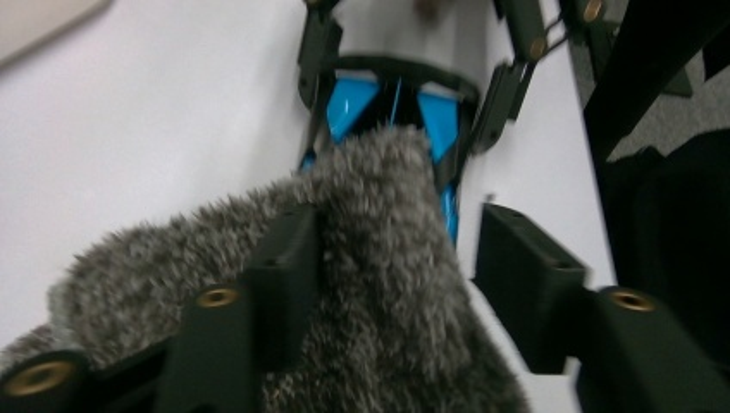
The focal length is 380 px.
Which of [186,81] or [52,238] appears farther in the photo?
[186,81]

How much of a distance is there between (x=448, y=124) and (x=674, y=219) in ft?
0.633

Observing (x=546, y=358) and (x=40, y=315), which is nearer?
(x=546, y=358)

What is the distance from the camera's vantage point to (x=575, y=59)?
3.792 feet

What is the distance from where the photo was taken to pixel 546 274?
6.9 cm

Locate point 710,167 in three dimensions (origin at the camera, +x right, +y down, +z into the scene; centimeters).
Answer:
(23.6, -2.7, 25.3)

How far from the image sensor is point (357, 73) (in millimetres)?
157

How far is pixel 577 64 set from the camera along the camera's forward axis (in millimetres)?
1144

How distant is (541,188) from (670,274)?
0.129m

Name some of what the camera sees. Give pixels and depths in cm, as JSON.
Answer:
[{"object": "grey furry cloth", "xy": [379, 258], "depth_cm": 8.9}]

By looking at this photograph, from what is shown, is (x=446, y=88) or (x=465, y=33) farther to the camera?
(x=465, y=33)

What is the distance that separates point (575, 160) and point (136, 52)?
9.12 inches

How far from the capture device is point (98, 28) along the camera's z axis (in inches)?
7.94

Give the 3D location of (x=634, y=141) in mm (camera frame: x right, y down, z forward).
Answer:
(748, -181, 1030)

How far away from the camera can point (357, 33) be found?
21.1cm

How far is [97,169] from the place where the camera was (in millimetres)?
164

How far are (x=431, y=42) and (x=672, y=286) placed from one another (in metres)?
0.205

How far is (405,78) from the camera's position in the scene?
0.501ft
